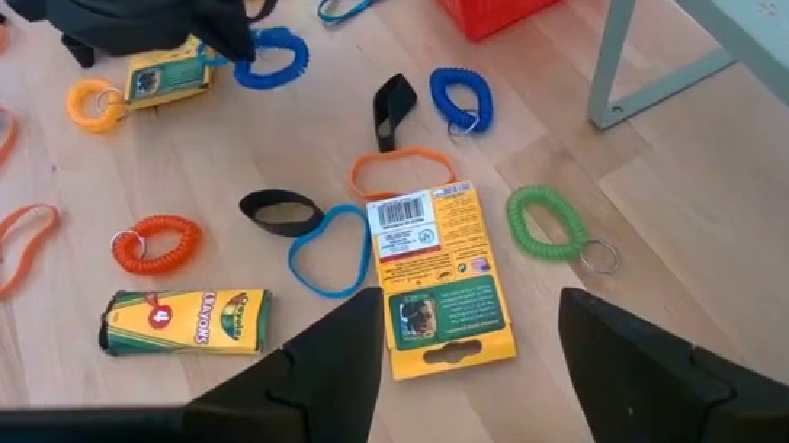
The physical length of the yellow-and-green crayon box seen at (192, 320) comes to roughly 0.104 metres.
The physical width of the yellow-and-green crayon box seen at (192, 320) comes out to 0.035 metres.
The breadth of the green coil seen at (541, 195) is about 0.042 metres.
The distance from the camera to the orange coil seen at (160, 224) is 0.325 metres.
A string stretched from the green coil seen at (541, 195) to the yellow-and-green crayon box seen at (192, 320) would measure 0.227 metres.
